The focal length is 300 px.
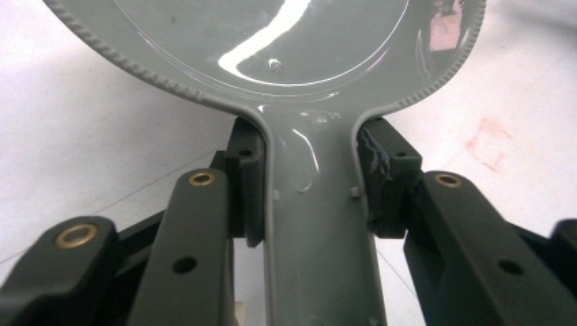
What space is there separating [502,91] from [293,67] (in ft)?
0.744

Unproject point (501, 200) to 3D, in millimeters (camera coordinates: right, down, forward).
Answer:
(143, 25, 197)

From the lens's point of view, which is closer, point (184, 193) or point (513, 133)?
point (184, 193)

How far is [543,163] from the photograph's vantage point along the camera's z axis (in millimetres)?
223

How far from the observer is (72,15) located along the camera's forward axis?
0.080 m

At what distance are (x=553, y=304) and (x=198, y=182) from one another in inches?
2.96

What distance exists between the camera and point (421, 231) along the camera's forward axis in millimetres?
78

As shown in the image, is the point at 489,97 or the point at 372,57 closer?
the point at 372,57

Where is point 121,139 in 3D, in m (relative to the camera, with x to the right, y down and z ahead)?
(-0.092, -0.013, 0.161)

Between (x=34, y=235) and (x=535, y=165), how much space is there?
0.314m

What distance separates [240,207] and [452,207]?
55mm

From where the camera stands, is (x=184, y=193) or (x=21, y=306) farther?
(x=184, y=193)

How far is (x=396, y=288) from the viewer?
156mm

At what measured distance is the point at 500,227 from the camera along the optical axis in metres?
0.063

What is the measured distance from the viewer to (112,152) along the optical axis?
157 mm

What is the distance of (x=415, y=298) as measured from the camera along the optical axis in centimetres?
15.5

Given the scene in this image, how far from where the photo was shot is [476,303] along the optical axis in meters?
0.052
